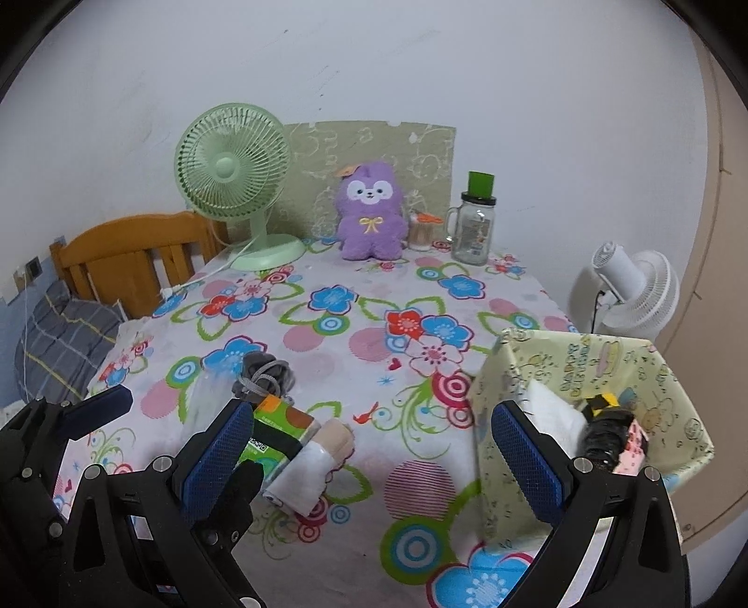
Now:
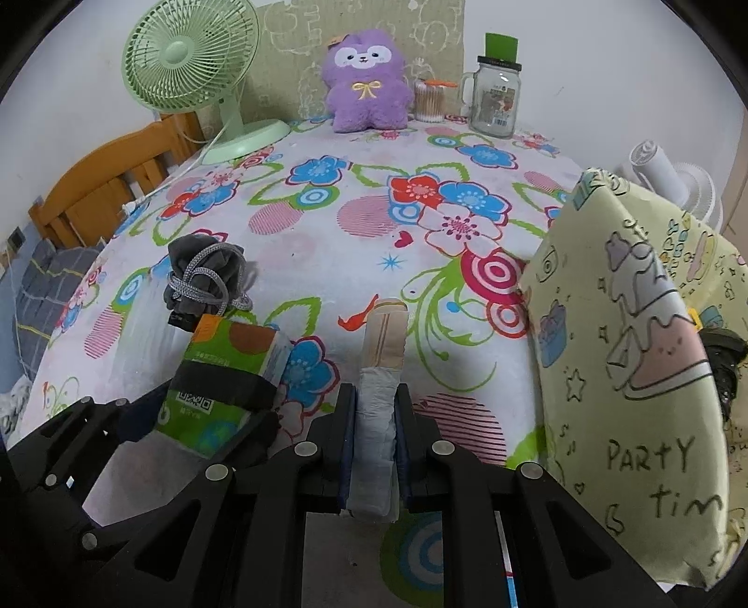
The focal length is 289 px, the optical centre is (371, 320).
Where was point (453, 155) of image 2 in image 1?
[435, 288]
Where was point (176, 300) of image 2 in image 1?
[243, 392]
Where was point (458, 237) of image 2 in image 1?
[432, 363]
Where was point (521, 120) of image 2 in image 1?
[495, 243]
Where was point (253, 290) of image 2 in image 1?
[293, 392]
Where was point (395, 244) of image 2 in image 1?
[389, 368]
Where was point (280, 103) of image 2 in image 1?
[297, 219]
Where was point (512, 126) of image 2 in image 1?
[487, 251]
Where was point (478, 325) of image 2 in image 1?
[440, 421]
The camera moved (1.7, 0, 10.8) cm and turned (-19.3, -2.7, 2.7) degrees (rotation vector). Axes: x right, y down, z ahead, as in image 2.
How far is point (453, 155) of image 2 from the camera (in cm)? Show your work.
Same point in image 1: (435, 288)
Lens distortion: too large to triangulate
Estimated depth ≈ 31.4 cm
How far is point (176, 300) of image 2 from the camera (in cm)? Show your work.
Same point in image 1: (243, 392)
Lens distortion: too large to triangulate
Estimated depth ≈ 15.1 cm
